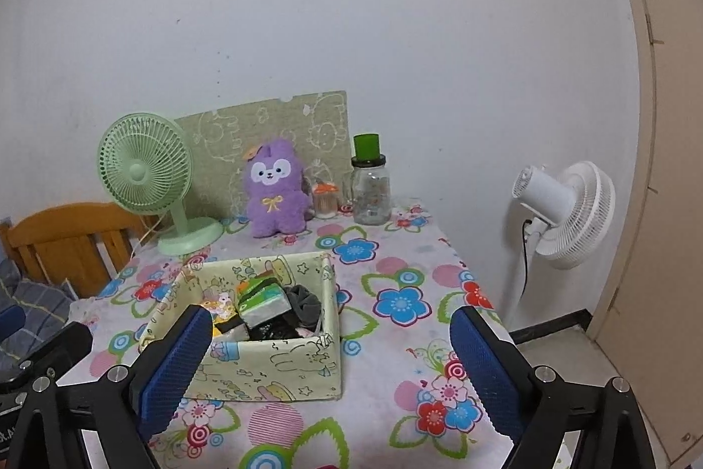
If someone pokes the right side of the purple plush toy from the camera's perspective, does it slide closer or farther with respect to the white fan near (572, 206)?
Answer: farther
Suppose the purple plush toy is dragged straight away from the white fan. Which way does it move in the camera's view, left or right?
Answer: left
